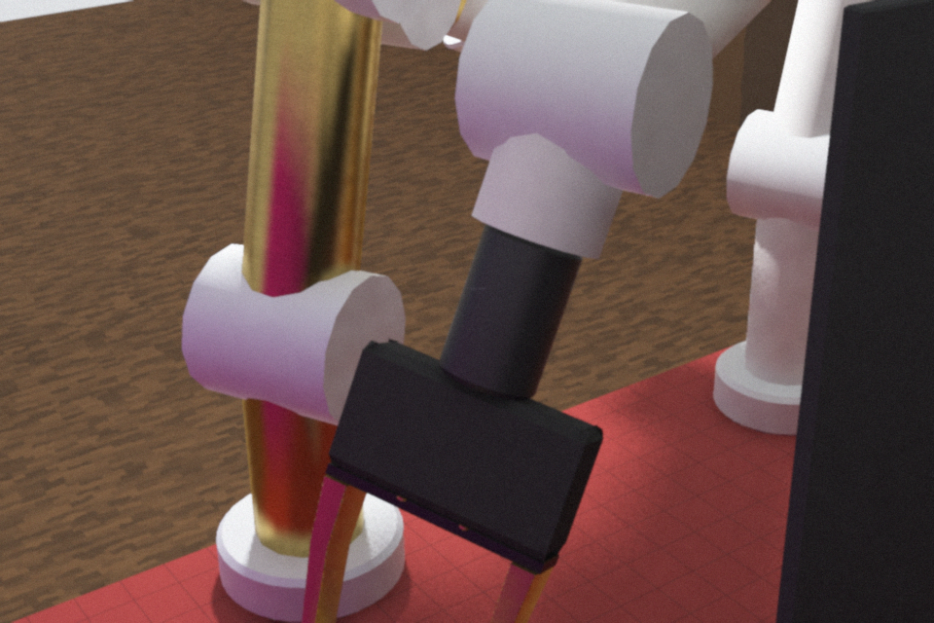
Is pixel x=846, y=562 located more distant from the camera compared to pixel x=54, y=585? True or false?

False.

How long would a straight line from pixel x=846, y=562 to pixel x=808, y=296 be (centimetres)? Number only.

57.3

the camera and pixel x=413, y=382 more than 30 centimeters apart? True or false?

True.

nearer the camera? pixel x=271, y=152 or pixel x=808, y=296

pixel x=271, y=152

